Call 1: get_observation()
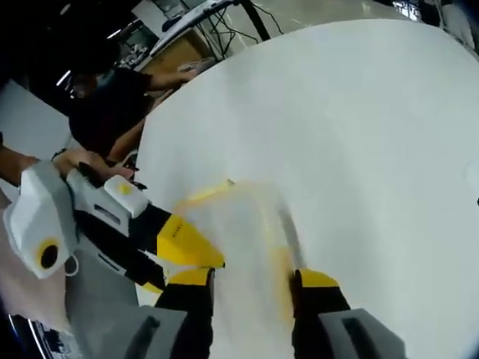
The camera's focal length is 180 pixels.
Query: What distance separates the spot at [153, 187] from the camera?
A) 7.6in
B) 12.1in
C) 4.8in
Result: B
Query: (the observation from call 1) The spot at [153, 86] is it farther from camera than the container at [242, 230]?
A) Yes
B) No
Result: A
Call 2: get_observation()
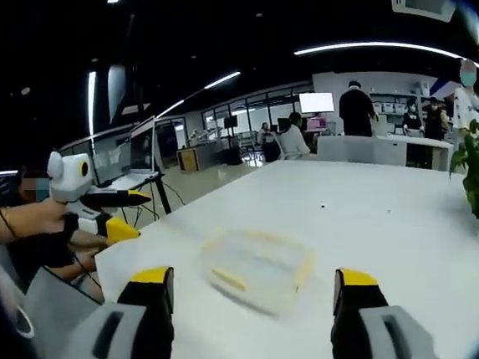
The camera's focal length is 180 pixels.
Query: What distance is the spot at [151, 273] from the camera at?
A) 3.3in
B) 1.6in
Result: A
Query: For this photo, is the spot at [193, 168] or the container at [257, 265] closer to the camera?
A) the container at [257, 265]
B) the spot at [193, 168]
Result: A
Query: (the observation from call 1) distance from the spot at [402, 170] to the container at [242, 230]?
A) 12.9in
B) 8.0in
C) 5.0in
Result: B
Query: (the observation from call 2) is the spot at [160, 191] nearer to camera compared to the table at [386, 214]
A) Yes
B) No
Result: B
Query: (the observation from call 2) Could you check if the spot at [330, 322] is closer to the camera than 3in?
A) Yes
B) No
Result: B
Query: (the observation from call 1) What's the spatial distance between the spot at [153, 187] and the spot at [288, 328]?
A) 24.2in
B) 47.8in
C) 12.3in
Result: C
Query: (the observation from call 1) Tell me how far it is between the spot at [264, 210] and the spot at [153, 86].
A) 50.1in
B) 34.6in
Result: B
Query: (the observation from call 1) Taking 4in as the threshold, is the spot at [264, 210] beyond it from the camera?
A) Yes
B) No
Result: A
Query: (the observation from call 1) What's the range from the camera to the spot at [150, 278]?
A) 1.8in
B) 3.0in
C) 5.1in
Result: C
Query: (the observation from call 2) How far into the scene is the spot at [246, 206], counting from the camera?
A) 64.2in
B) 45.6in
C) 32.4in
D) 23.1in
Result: D
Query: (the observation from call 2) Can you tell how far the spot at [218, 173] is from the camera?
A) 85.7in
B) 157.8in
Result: B
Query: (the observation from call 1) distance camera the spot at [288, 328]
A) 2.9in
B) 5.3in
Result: B
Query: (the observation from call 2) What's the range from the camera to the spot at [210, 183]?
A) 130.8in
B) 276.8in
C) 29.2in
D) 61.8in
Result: A
